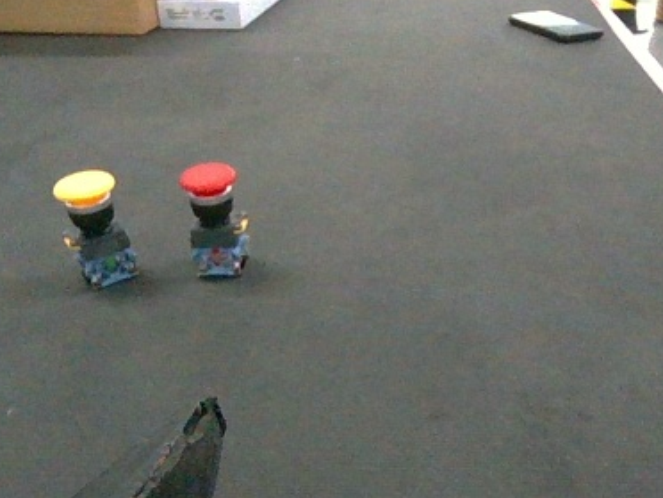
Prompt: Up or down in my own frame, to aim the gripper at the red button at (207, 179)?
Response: down

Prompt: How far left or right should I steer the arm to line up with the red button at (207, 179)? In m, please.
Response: left 0.174 metres

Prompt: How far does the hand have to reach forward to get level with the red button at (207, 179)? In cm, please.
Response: about 37.4 centimetres

